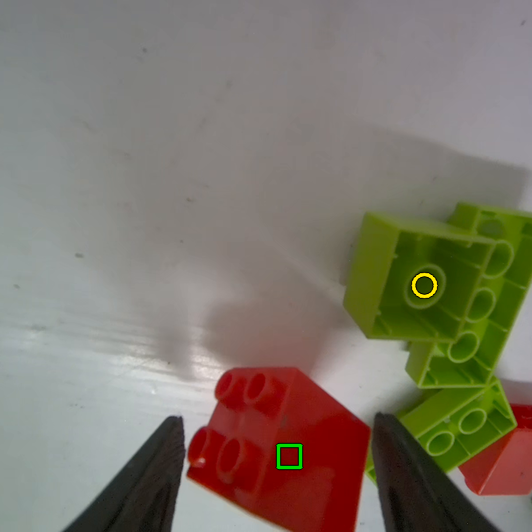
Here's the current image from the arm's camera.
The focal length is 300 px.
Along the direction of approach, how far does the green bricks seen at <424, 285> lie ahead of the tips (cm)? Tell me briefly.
Approx. 1.6 cm.
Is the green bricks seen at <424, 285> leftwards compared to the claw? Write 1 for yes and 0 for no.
0
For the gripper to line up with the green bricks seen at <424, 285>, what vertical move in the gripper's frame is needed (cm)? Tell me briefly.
4.1 cm up.
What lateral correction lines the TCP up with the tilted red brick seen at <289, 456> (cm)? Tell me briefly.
Approximately 0.3 cm right.
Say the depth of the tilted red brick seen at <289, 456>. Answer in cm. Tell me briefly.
Estimated at 7.9 cm.
